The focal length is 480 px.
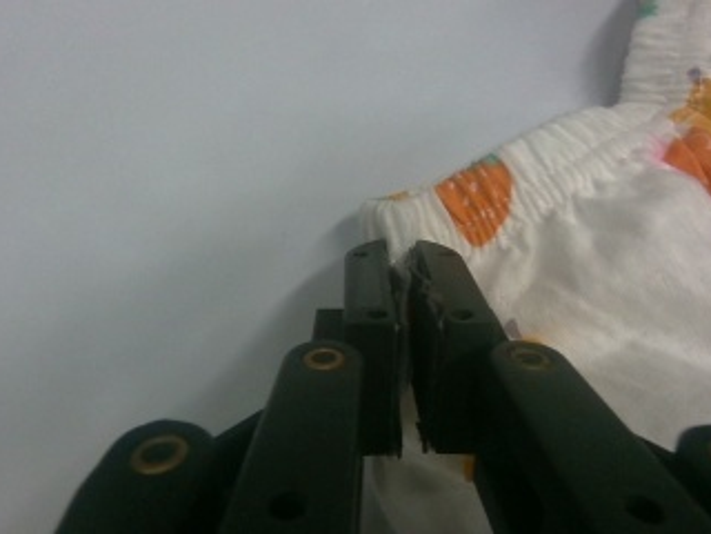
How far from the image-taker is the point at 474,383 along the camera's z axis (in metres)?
0.08

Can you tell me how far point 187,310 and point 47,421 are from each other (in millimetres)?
35

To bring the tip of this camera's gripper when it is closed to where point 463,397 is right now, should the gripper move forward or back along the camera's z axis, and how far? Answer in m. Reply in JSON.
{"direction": "back", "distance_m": 0.033}

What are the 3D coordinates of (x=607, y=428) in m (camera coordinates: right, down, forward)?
(0.031, 0.020, 0.059)

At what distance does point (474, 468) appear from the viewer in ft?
0.26

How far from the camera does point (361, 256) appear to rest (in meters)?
0.10

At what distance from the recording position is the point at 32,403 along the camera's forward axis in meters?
0.10

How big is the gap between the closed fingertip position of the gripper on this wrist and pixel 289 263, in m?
0.03

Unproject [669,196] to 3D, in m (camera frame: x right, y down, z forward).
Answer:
(0.071, -0.016, 0.108)

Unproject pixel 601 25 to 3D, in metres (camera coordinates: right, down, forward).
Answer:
(0.076, -0.075, 0.149)

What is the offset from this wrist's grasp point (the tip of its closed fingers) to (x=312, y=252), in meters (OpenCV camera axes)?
(-0.020, -0.006, 0.004)

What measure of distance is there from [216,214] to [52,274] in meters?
0.04

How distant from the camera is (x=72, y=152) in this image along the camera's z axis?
0.12 meters

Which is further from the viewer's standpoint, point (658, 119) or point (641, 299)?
point (658, 119)

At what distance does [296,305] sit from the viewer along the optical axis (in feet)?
0.36

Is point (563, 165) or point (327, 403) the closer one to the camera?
point (327, 403)

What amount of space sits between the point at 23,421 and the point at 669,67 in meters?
0.18

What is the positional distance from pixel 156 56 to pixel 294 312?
0.09 m

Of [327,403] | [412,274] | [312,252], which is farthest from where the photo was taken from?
[312,252]

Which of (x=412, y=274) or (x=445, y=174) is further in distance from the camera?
(x=445, y=174)

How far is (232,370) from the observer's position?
10.3 centimetres

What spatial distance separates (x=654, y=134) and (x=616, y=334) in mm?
54

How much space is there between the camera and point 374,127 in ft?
0.43

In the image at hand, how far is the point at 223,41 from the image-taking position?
0.468ft

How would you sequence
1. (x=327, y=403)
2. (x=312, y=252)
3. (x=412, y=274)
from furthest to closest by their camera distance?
1. (x=312, y=252)
2. (x=412, y=274)
3. (x=327, y=403)

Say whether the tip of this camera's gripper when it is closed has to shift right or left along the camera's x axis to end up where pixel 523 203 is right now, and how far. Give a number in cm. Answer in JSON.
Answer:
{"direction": "right", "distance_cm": 2.7}

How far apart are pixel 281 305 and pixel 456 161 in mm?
58
